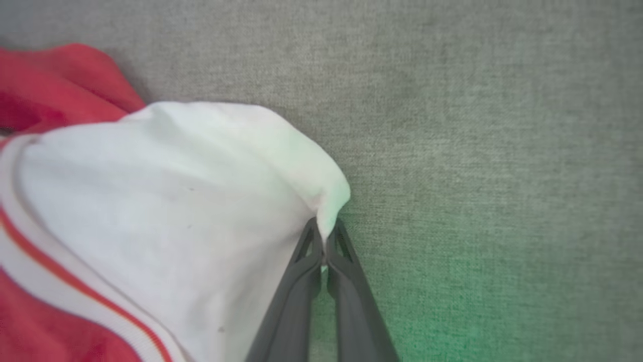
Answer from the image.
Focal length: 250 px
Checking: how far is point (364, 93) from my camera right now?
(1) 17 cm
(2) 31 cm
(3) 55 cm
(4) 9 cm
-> (4)
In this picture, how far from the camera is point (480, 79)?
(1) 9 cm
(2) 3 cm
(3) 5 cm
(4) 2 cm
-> (1)
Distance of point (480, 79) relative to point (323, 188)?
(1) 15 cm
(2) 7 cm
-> (2)
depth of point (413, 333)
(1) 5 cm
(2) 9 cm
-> (2)
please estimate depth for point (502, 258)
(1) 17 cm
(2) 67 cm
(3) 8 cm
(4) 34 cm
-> (3)
